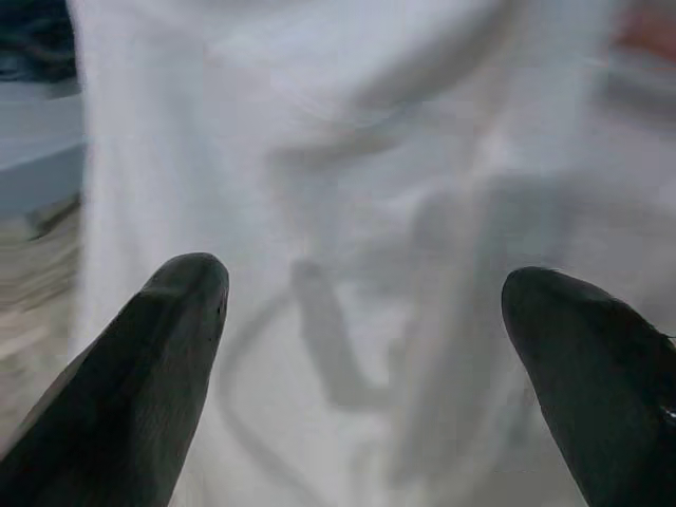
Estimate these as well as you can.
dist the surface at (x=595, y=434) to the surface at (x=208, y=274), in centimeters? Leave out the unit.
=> 7.8
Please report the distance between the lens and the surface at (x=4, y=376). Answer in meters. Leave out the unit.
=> 0.919
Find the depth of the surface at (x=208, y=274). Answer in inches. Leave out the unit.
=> 3.6
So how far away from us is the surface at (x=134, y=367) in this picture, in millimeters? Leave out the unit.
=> 61
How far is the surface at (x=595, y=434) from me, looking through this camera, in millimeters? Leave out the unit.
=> 70
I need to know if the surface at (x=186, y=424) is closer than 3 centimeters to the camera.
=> Nope.
